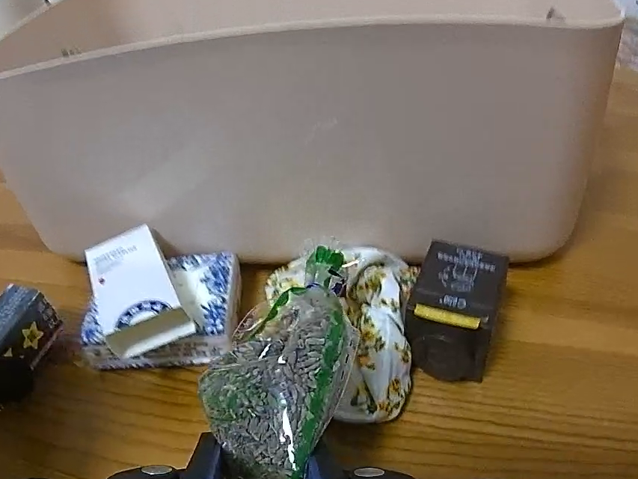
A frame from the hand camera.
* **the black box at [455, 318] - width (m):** 0.032
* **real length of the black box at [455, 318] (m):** 0.052
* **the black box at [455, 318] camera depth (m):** 0.184
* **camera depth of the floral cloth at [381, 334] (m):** 0.196
